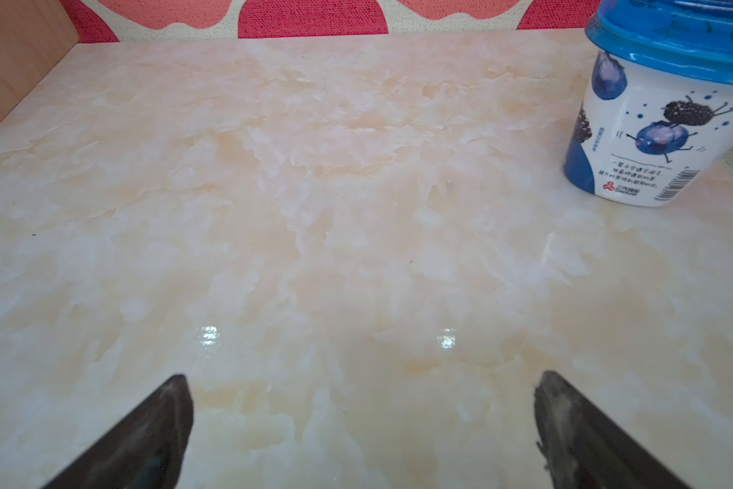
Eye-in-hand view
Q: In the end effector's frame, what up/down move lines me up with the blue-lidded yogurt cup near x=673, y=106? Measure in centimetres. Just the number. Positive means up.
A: 4.5
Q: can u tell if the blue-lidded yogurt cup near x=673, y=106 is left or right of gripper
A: right
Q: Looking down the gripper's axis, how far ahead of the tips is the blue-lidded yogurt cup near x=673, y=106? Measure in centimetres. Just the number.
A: 11.1
